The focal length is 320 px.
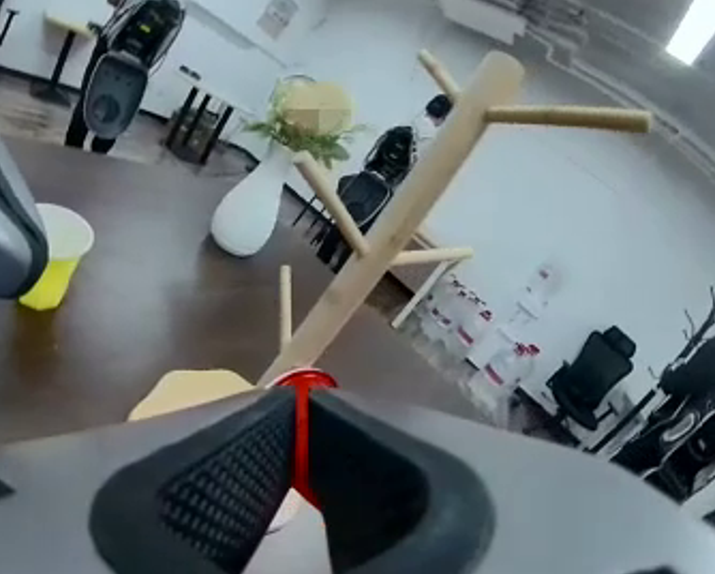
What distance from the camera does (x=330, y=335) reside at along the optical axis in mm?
186

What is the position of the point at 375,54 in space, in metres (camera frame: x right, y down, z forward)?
(0.293, -2.665, 3.175)

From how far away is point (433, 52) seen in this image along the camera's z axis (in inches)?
116.10

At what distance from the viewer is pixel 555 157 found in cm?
267.8

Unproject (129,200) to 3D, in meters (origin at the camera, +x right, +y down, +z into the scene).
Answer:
(-0.354, -0.126, 0.414)

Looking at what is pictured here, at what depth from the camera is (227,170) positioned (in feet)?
10.38

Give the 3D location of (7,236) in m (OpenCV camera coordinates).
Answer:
(-0.097, -0.010, 0.059)

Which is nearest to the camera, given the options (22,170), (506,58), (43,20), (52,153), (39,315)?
(506,58)

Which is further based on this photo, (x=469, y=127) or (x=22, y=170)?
(x=22, y=170)

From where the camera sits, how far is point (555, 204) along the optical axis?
107.48 inches

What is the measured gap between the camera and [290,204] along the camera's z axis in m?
3.47

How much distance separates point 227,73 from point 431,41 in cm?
244.2

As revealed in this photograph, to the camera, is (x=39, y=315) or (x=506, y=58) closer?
(x=506, y=58)

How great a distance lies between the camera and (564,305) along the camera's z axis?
9.085 feet

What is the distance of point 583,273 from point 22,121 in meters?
4.63

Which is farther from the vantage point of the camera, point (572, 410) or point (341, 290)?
point (572, 410)

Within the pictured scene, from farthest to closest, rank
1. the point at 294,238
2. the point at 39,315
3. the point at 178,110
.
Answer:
the point at 178,110, the point at 294,238, the point at 39,315

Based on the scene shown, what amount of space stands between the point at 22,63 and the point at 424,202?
3.62 m

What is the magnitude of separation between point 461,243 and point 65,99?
397.8 cm

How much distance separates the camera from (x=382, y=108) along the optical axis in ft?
10.61

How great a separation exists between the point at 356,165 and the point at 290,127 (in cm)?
322.6

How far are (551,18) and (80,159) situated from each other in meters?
3.42

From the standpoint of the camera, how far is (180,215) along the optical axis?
1.582 ft
